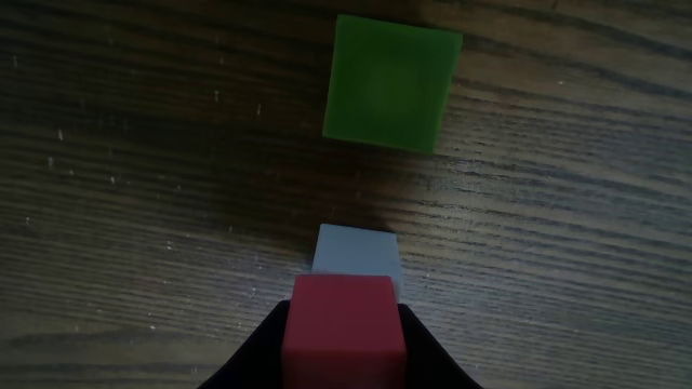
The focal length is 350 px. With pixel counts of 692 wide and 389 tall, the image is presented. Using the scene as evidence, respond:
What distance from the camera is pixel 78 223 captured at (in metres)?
0.125

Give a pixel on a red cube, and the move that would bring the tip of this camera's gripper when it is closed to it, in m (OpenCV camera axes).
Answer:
(345, 322), offset (0.001, -0.007, -0.018)

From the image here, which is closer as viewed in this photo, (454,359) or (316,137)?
(316,137)

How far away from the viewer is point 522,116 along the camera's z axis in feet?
0.340

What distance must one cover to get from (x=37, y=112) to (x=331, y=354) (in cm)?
11.7

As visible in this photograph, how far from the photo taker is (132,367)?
154 millimetres

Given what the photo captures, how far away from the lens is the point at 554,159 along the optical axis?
0.108m

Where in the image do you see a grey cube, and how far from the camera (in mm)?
(359,259), 106 mm

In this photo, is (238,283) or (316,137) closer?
(316,137)

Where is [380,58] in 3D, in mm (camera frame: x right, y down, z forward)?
(9, -29, 73)

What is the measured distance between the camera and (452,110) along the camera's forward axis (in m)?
0.104

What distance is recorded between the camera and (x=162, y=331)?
144 mm

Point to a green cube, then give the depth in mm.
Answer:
[391,80], 75 mm

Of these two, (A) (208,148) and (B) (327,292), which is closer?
(B) (327,292)

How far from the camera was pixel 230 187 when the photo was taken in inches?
4.61

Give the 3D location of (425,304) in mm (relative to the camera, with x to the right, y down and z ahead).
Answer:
(33, 41, 132)

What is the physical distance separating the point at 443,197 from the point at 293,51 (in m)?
0.065

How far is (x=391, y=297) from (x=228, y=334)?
0.289 feet

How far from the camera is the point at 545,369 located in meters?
0.143

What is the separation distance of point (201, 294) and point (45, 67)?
90mm
